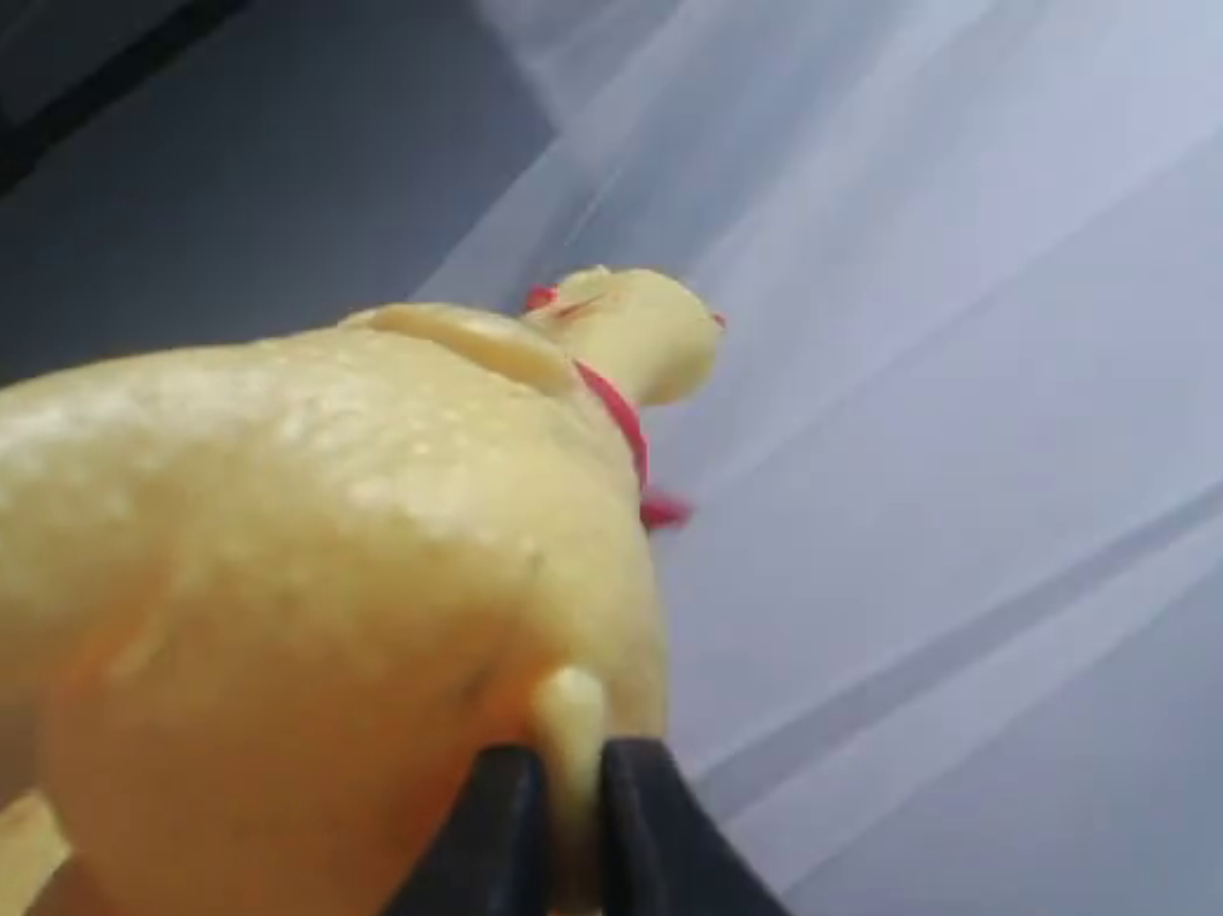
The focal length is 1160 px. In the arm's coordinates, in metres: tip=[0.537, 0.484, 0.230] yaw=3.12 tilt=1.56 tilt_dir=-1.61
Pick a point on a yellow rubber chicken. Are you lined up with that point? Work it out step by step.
Yellow rubber chicken: at (282, 612)
Spot straight below the gripper: (576, 847)
Offset right in the image ≈ -0.036 m
Offset up in the image ≈ 0.008 m
Image right, in the arm's axes = (cos(yaw), sin(yaw)) = (cos(3.12), sin(3.12)) = (-1.000, 0.022)
Image up, in the arm's axes = (-sin(yaw), cos(yaw)) = (-0.022, -1.000)
Move = offset right * image right + offset up * image up = -0.036 * (-1.000, 0.022) + 0.008 * (-0.022, -1.000) = (0.036, -0.009) m
Goal = tip + move = (0.537, 0.484) + (0.036, -0.009) = (0.573, 0.475) m
Length of the move = sqrt(0.036^2 + (-0.009)^2) = 0.037 m
Lined up (within 0.02 m)? 0.037 >= 0.02, so no
